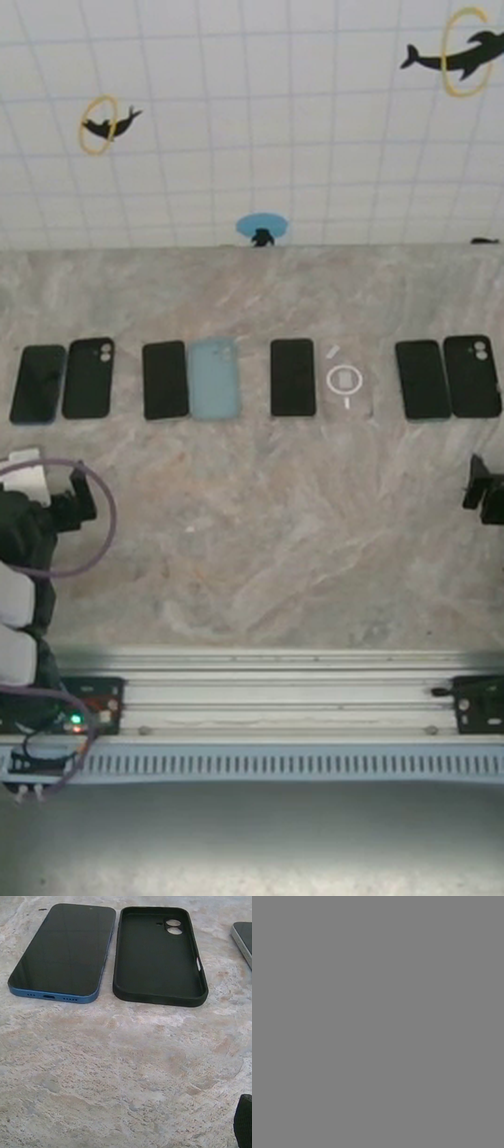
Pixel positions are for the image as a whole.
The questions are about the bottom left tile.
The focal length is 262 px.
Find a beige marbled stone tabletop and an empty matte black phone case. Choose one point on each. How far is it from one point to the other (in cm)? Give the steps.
Beige marbled stone tabletop: at (93, 1060), depth ≈ 16.3 cm
Empty matte black phone case: at (159, 955), depth ≈ 23.7 cm
Offset across the image ≈ 10.1 cm
Depth offset = 23.7 - 16.3 = 7.4 cm
Straight-line distance = √(offset across the image² + depth offset²) = √(10.1² + 7.4²) = 12.5 cm
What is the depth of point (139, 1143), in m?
0.130
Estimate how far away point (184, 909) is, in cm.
31.9
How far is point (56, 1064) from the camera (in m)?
0.160
